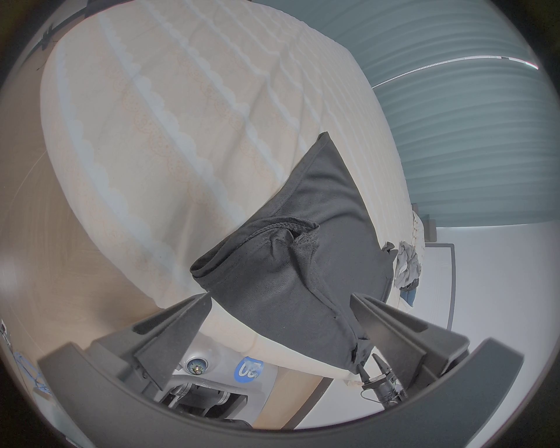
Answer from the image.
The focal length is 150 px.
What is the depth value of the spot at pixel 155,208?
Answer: 10.1 cm
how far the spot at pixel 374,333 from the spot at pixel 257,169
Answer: 17.4 cm
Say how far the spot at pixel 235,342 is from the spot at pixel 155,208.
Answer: 16.7 cm
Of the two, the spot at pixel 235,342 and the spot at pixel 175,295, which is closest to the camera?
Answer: the spot at pixel 175,295
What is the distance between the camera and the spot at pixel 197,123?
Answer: 11.9 cm
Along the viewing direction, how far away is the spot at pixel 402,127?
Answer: 102.5 cm
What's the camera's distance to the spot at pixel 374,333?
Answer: 6.1 cm
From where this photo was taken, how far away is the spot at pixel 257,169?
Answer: 16.4 cm
